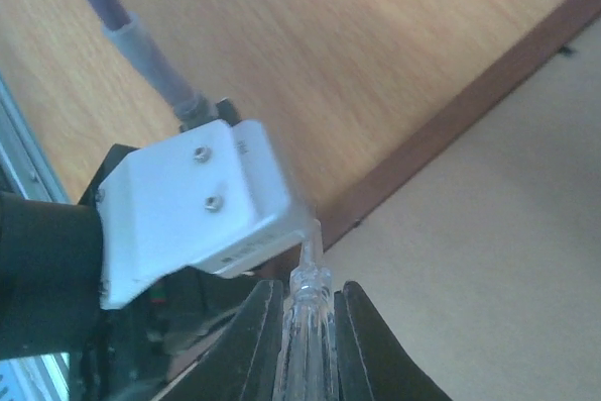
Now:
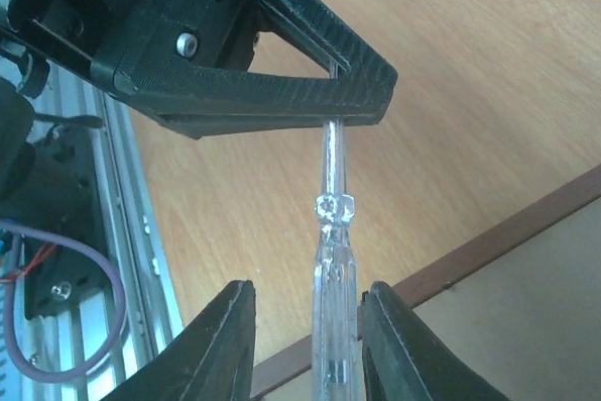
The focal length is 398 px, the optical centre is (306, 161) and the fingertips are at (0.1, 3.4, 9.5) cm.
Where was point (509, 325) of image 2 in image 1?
[424, 253]
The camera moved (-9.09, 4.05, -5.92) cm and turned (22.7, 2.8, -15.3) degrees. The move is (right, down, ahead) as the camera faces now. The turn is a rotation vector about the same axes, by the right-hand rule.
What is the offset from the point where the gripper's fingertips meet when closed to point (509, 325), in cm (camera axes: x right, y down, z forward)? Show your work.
In image 1: (424, 253)
Lens distortion: small
Corrected for the turn = (424, 253) rotated by (-22.7, -2.8, 15.3) degrees = (368, 477)
Shift in y = 477 − 325 = 152 px
Pixels from centre = 477 − 161 = 316 px
Depth = (focal length × move down − pixels from centre × move ahead) ÷ shift = (398 × 4.05 − 316 × (-5.92)) ÷ 152 = (1611.9 − (-1870.72)) ÷ 152 = 3482.62 ÷ 152 = 22.9 cm
Right of the camera = (x − centre x) × depth ÷ focal length = (509 − 306) × 22.9 ÷ 398 = 11.7 cm
Down from the camera = (y − centre y) × depth ÷ focal length = (325 − 161) × 22.9 ÷ 398 = 9.4 cm
From the fingertips = (right, down, depth) − fingertips = (11.7, 9.4, 22.9) − (0.1, 3.4, 9.5) = (11.6, 6.0, 13.4) cm
Between the fingers? no
